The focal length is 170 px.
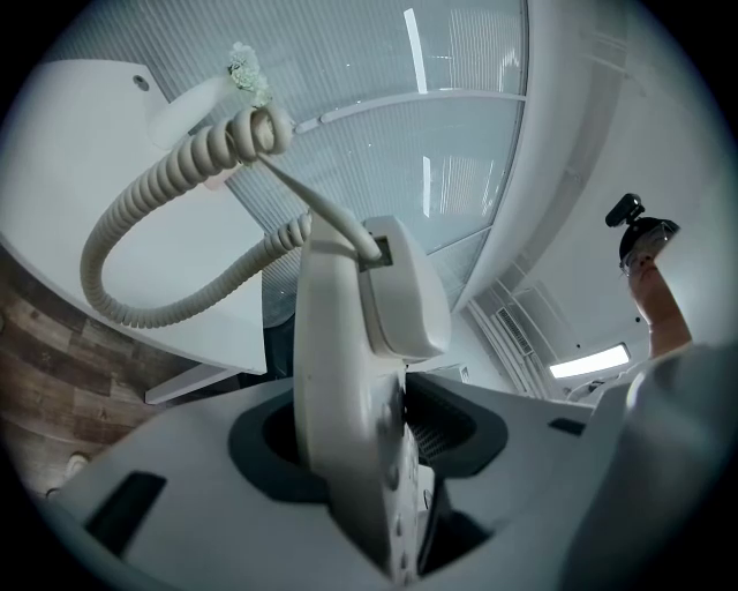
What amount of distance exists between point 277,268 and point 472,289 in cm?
277.3

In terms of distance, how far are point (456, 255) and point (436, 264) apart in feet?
0.755

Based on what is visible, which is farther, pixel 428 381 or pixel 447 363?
pixel 447 363

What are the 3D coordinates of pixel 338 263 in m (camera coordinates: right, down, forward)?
(-0.011, -0.011, 0.063)

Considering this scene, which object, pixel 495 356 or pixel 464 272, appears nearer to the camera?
pixel 464 272

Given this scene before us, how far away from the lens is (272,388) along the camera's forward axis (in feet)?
0.210

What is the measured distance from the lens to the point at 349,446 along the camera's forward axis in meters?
0.044

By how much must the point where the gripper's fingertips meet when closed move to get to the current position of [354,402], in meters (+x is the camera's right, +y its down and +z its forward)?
(-0.012, -0.020, -0.062)

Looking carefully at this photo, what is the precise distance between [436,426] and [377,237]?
8.9cm

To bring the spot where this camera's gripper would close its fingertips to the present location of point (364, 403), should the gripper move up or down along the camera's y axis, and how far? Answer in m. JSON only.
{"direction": "up", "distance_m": 0.019}

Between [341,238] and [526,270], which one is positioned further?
[526,270]

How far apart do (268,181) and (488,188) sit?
132.6 cm

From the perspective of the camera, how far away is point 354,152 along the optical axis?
0.576 metres

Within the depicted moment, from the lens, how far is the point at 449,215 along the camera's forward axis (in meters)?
1.061

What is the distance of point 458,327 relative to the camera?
332.4 centimetres

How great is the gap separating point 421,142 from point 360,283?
89.7cm

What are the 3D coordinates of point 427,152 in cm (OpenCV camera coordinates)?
(27.2, -66.0, 66.3)

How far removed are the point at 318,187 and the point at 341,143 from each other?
0.647ft

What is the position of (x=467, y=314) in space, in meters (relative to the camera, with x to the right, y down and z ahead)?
(2.091, 0.450, 3.398)

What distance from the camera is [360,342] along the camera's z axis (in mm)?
57

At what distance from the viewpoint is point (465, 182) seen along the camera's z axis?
0.876m

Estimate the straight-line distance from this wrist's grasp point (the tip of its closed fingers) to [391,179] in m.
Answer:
0.859

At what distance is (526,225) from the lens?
159.2 cm

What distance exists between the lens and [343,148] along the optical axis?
54.6 centimetres

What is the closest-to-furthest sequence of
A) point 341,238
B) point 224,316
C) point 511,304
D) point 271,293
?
1. point 341,238
2. point 224,316
3. point 271,293
4. point 511,304

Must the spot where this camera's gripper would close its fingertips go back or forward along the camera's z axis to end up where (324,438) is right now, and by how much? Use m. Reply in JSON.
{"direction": "back", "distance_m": 0.066}

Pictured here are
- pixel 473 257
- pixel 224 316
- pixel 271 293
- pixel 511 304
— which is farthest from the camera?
pixel 511 304
